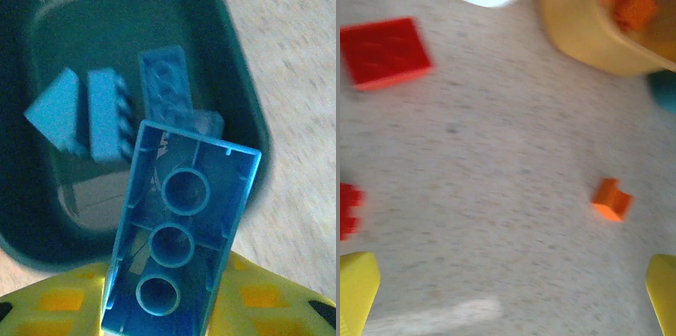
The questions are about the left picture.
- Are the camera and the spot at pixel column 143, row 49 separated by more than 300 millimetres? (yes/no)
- no
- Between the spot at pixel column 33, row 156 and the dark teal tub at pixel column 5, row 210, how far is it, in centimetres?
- That's roughly 5.7 centimetres.
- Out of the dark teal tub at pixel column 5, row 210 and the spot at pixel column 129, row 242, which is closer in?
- It looks like the spot at pixel column 129, row 242 is nearer.
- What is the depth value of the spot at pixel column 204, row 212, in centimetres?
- About 8.7 centimetres from the camera.
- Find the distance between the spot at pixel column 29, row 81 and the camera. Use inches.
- Depth: 8.8 inches.
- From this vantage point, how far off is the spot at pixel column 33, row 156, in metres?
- The spot at pixel column 33, row 156 sits about 0.203 metres away.
